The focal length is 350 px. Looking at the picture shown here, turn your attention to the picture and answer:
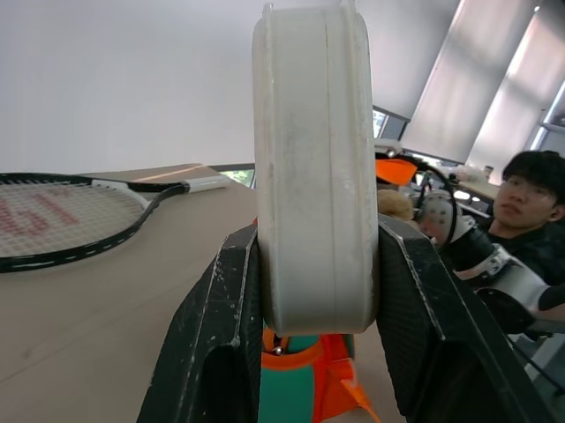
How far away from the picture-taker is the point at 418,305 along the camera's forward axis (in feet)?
0.21

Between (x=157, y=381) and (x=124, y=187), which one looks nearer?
(x=157, y=381)

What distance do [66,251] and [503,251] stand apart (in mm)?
554

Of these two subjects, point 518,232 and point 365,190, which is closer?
point 365,190

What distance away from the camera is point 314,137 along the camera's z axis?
86mm

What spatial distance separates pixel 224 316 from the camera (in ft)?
0.21

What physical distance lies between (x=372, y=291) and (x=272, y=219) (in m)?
0.03

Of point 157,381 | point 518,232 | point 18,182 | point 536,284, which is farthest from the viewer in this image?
point 518,232

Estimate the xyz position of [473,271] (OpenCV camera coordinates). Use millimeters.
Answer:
(227, 71, 412)

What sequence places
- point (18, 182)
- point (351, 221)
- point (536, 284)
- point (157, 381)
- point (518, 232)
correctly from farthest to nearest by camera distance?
point (518, 232)
point (18, 182)
point (536, 284)
point (351, 221)
point (157, 381)

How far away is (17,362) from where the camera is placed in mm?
309

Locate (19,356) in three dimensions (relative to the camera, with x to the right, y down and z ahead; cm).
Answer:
(-24.3, 13.3, 31.5)

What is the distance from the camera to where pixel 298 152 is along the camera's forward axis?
0.280ft

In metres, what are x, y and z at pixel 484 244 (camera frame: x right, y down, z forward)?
(0.239, 0.038, 0.411)

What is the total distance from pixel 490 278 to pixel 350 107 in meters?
0.41

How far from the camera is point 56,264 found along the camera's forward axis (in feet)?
1.46

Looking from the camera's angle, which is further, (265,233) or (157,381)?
(265,233)

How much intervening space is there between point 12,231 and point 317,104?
1.799 feet

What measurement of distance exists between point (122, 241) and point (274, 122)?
0.51m

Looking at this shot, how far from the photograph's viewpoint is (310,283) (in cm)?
8.3

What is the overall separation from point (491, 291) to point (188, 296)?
437 mm

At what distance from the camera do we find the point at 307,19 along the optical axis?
9.1 cm

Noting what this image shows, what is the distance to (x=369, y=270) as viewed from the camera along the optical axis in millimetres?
83
